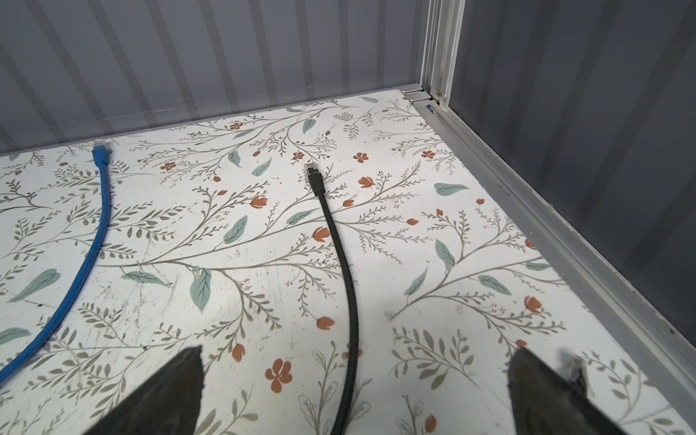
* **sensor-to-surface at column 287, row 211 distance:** 28.9 cm
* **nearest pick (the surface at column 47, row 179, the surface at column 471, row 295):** the surface at column 471, row 295
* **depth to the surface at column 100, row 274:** 25.4 cm
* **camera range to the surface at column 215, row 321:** 22.4 cm
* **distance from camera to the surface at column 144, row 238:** 27.7 cm
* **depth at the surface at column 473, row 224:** 26.7 cm
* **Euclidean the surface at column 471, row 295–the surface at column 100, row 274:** 28.5 cm
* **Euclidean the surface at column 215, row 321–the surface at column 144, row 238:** 11.3 cm
